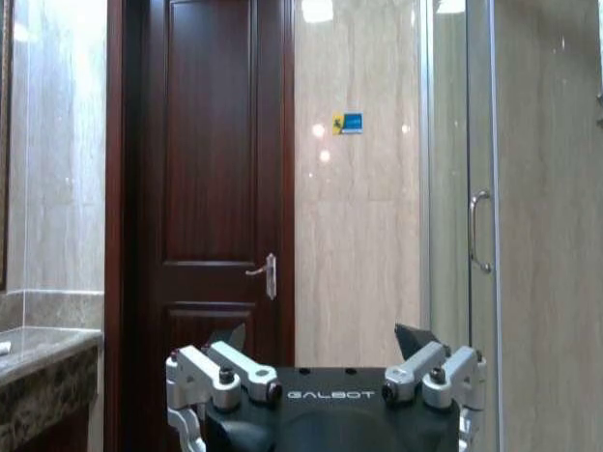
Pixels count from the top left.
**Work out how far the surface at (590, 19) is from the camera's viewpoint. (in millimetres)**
1171 mm

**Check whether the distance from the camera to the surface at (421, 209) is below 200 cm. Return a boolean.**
True

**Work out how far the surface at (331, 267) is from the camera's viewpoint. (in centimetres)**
127 cm

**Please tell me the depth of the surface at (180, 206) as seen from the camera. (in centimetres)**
145 cm

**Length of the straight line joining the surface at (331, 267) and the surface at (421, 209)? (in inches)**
15 in

